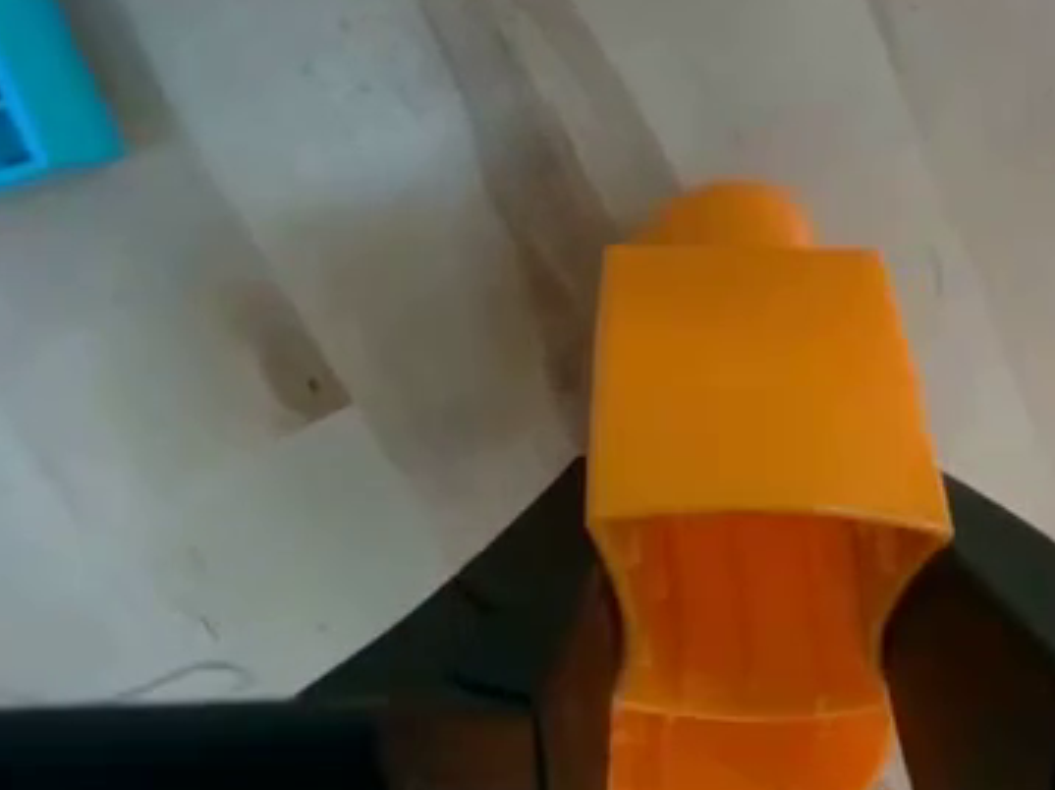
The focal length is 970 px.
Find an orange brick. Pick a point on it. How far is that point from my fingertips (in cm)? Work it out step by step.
Where the fingertips would meet: pixel (762, 508), depth ≈ 10.9 cm
Orange brick: pixel (758, 411), depth ≈ 8.7 cm
Ahead = object depth - fingertip depth = 8.7 - 10.9 = -2.2 cm
Right of the fingertips ≈ -0.2 cm
Down from the fingertips ≈ -1.2 cm
Distance = sqrt(ahead^2 + right^2 + down^2) = sqrt((-2.2)^2 + (-0.2)^2 + (-1.2)^2) = 2.5 cm
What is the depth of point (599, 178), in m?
0.132
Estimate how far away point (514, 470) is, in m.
0.141
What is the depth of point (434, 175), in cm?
13.0
